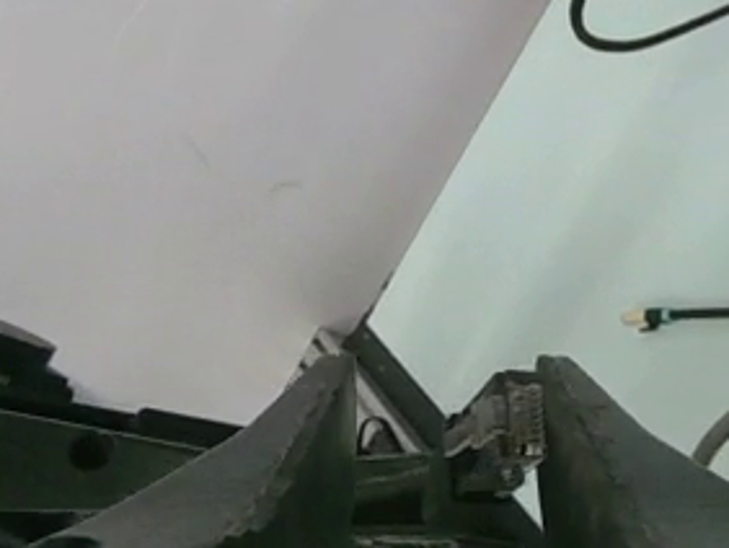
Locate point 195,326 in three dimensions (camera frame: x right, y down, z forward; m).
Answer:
(-0.170, 0.052, 1.057)

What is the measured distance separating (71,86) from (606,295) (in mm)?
516

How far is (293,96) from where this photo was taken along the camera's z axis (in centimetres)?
100.2

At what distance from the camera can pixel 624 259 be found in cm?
74.1

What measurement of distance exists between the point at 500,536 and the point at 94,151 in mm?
837

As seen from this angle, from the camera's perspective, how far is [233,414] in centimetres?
110.4

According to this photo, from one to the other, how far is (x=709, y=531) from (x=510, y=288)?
0.777 metres

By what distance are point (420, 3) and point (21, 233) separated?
44.2 centimetres

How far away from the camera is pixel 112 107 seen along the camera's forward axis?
37.33 inches

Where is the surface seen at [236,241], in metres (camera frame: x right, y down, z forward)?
(-0.127, -0.034, 1.037)

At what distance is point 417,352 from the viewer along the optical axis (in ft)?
3.046

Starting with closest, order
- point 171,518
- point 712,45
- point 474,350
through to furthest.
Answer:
point 171,518
point 712,45
point 474,350

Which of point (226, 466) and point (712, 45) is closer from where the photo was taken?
point (226, 466)

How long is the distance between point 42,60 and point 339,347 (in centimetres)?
40.4

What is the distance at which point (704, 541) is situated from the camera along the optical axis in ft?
0.243

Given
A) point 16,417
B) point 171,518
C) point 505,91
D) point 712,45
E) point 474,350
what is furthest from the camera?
point 505,91

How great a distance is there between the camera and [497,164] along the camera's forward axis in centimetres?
93.8

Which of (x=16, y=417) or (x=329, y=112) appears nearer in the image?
(x=16, y=417)

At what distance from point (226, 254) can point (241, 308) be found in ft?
0.208

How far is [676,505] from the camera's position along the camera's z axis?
84mm

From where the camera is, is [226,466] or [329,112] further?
[329,112]

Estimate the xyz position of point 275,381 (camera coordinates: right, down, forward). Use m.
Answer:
(-0.093, 0.113, 1.111)

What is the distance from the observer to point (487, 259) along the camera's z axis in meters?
0.896
